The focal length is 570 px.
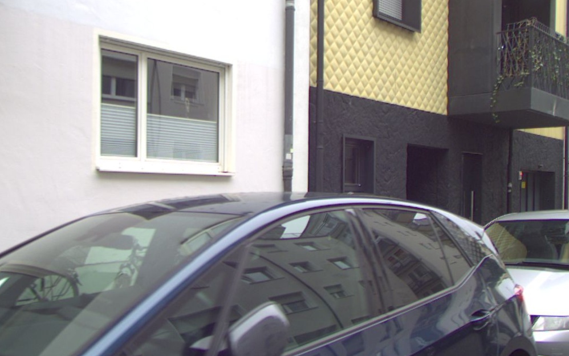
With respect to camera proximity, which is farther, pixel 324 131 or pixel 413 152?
pixel 413 152

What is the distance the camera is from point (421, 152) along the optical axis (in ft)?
40.1

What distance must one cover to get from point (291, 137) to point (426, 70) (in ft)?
13.9

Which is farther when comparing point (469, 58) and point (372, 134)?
point (469, 58)

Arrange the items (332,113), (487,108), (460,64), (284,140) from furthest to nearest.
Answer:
(460,64) > (487,108) > (332,113) > (284,140)

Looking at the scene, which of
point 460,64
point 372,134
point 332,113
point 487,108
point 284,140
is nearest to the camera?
point 284,140

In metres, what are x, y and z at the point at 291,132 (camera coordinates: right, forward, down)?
(0.07, 7.80, -0.60)

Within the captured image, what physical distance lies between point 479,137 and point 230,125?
7.23 metres

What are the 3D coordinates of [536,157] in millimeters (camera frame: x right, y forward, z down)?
(6066, 15161, -468)

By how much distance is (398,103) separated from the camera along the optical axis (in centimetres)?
1024

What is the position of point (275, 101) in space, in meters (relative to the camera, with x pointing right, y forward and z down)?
(-0.14, 7.76, -0.99)

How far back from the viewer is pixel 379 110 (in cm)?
968

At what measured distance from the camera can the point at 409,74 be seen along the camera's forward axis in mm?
10528

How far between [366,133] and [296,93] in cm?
176

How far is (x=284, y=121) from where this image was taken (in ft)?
25.9

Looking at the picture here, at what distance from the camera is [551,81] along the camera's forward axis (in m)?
11.5

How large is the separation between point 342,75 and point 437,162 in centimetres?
393

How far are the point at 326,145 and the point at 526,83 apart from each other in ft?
14.6

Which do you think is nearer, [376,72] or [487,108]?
[376,72]

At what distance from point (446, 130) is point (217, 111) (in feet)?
19.0

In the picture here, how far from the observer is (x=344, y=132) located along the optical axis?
9023 millimetres

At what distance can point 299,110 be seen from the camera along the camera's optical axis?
8122mm

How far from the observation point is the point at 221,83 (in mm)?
7188
